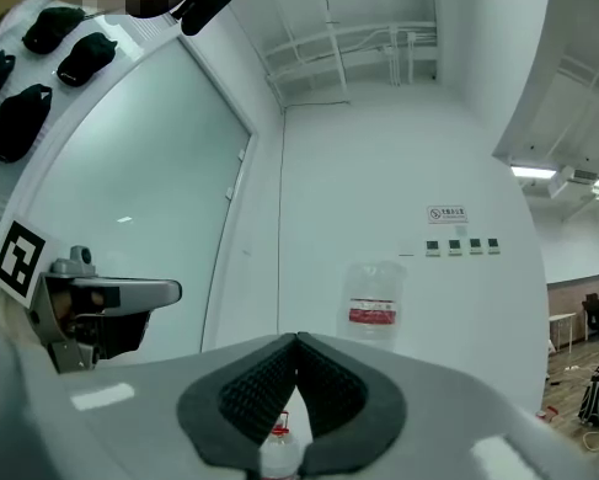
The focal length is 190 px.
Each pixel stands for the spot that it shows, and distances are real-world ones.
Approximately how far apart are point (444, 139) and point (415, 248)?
101.1 cm

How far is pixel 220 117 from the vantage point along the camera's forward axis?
1101mm

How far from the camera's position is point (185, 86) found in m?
0.809

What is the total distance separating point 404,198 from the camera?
113.7 cm

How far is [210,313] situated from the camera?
0.961 m

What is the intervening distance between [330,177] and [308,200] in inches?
9.76

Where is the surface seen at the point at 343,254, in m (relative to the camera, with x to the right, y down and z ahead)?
(0.275, 0.088, 1.136)

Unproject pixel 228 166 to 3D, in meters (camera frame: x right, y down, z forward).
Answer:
(-0.493, -0.507, 1.188)

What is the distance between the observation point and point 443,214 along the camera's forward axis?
40.00 inches

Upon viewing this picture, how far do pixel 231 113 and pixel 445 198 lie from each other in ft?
5.391

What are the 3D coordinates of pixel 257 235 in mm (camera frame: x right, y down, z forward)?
(-315, -32, 1377)

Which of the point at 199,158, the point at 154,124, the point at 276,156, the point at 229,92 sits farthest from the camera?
the point at 276,156

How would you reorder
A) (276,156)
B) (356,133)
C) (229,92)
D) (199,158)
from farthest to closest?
1. (276,156)
2. (356,133)
3. (229,92)
4. (199,158)

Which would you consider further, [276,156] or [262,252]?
[276,156]

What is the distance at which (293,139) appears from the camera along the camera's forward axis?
1.658 meters

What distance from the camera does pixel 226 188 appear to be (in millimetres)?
1178

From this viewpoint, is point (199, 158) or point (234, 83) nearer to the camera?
point (199, 158)

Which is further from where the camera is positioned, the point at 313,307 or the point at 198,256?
the point at 313,307

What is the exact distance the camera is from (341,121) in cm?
157.1

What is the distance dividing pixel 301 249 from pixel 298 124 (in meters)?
1.338

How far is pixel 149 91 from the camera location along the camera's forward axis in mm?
619

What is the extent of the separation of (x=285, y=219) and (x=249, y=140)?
741 mm

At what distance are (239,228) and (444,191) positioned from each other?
1430 mm
